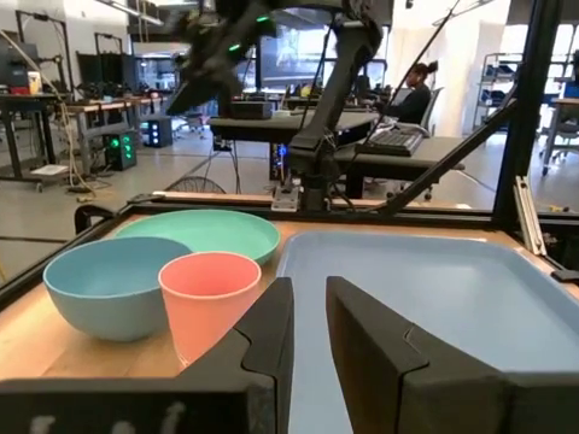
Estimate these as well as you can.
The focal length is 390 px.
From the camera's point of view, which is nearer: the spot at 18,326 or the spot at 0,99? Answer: the spot at 18,326
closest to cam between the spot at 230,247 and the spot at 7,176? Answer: the spot at 230,247
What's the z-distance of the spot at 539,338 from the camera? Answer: 42.5 centimetres
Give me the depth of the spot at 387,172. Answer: 110.8 centimetres
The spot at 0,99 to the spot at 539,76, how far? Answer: 447.4 centimetres
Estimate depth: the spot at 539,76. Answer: 67.3 centimetres
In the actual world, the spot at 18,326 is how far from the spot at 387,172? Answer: 93.5 centimetres
